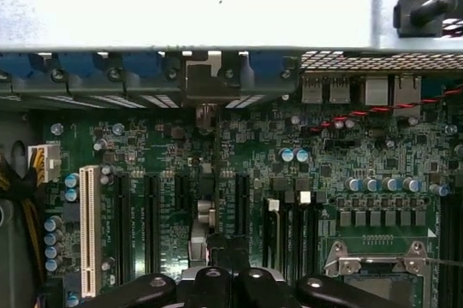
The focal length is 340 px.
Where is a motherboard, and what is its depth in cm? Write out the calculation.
Pixel: (335, 199)
Endpoints: (45, 198), (440, 207)
Apparent size = sqrt((440 - 45)^2 + (207 - 198)^2) = 395 px
Real size: about 27.4 cm
Distance from the camera = focal length * real size / apparent size = 340 * 27.4 / 395 = 23.6 cm
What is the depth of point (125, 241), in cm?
22.9
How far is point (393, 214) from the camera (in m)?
0.225
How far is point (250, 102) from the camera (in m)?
0.170
